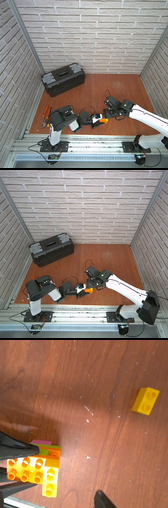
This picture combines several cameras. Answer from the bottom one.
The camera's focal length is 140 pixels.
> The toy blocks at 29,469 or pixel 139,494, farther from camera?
pixel 139,494
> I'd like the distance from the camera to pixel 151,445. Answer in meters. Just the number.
0.246
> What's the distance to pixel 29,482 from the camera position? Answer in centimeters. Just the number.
15.7
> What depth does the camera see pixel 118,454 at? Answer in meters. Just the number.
0.241
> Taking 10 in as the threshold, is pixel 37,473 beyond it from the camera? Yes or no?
no
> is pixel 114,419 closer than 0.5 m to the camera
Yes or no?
yes
